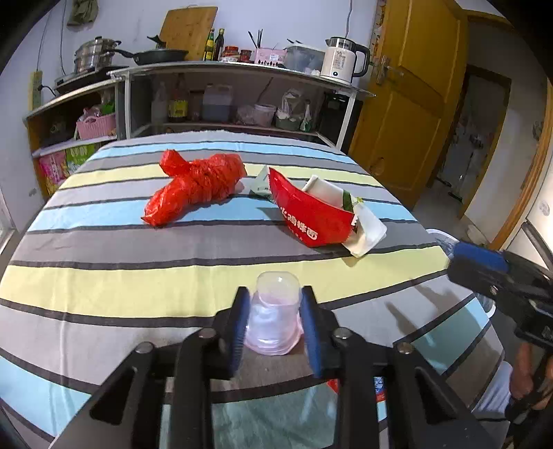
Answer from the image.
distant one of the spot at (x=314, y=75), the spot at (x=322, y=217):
spot at (x=314, y=75)
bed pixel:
Not in frame
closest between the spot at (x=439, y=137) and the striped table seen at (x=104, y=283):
striped table seen at (x=104, y=283)
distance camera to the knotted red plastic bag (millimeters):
194
